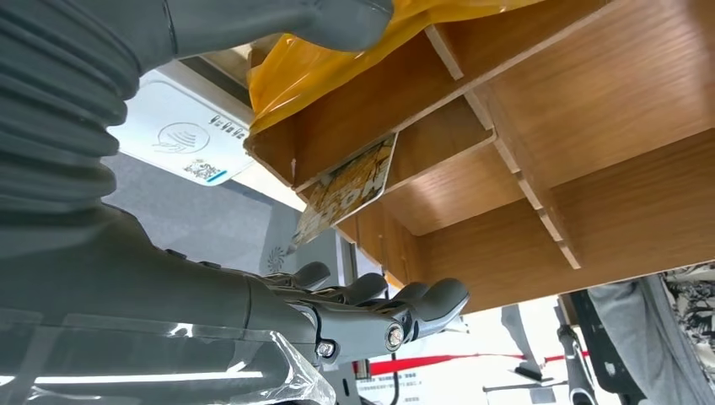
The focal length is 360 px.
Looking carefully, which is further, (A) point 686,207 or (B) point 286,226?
(B) point 286,226

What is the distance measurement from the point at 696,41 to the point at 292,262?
1159mm

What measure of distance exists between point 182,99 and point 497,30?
0.16m

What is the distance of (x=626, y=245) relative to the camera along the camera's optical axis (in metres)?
0.19

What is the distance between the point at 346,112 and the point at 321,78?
0.105 ft

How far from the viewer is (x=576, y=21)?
0.12 metres

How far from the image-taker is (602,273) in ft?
0.64

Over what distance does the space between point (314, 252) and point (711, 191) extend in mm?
1185

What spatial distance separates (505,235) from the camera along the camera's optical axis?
0.24 m

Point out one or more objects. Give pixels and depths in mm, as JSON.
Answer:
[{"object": "yellow-patterned card", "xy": [346, 188], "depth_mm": 153}, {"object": "box", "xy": [590, 126], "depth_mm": 194}, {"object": "white card reader", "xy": [180, 137], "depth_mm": 228}]

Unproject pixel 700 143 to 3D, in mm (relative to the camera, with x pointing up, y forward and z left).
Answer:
(33, 186, -178)

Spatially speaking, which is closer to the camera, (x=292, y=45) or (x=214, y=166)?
(x=292, y=45)

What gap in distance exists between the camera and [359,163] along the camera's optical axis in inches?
6.51

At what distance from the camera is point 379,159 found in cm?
15.0

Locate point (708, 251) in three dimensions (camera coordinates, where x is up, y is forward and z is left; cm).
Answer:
(-2.1, 17.2, -16.8)

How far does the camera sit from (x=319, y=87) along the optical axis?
157 mm

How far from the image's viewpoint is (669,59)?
16.4 cm

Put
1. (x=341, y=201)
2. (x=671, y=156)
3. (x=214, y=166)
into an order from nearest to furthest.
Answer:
(x=341, y=201), (x=671, y=156), (x=214, y=166)
